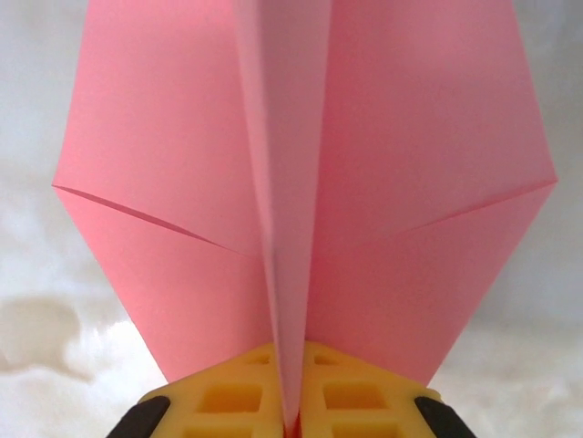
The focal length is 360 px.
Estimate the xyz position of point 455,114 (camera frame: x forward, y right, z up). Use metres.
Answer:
(0.088, 0.041, 0.027)

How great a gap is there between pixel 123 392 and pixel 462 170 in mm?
118

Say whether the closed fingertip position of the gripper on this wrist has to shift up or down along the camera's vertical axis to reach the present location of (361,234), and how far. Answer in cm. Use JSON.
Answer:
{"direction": "up", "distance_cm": 3.2}

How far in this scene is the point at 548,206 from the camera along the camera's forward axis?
0.094 m

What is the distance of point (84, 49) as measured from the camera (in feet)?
0.290

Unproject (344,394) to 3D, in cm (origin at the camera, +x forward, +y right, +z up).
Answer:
(7.1, 1.1, -3.4)

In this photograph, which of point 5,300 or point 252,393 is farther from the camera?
point 5,300

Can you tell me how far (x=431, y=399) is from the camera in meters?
0.063

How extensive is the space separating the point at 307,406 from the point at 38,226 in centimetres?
9.0

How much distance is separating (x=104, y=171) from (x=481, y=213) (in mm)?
98

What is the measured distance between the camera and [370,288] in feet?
0.308

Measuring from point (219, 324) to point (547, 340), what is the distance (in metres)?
0.093

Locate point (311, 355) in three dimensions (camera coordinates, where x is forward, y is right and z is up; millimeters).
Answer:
(80, 5, -30)

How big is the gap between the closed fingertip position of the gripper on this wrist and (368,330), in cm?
2.1

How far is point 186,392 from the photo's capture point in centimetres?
6.6

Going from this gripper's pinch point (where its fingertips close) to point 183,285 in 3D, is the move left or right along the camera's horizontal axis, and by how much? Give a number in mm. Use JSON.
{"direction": "left", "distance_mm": 30}

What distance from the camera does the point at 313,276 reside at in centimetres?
9.3

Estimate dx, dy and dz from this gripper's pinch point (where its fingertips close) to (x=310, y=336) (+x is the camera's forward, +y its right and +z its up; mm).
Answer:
(2, 4, 5)

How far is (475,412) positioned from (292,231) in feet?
0.257

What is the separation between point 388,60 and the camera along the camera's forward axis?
0.283 feet

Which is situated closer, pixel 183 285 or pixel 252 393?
pixel 252 393

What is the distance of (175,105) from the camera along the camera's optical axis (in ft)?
0.299

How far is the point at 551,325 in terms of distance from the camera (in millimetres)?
100

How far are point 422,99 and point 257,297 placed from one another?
0.066 metres
